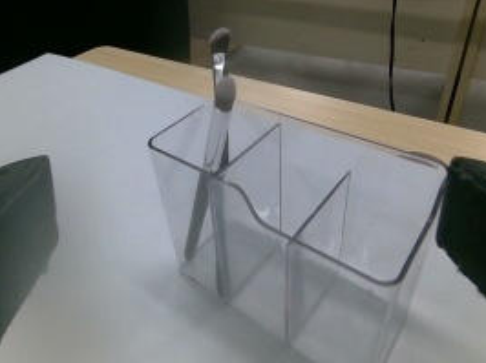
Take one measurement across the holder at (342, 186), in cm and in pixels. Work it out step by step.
True size: about 10.9 cm
Opposite edges: (251, 317), (308, 125)
Size in the image = sqrt((308 - 251)^2 + (317 - 125)^2) = 200 px
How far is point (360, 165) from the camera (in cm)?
18.9
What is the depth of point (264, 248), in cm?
17.6
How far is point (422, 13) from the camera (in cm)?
123.6
